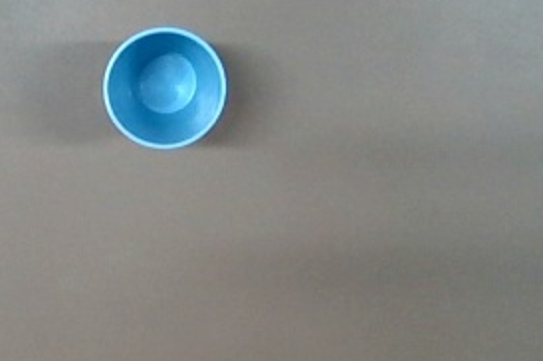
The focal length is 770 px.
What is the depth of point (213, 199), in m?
0.61
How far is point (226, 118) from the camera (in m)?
0.60
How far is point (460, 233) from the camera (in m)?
0.62
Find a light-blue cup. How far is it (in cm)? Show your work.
Location: (163, 80)
Edges: (165, 28), (165, 147)
Size in the image = 147 - 28 = 119 px
True size ~ 8.5 cm
Distance from the camera = focal length * true size / size in the image = 770 * 8.5 / 119 = 55.0 cm
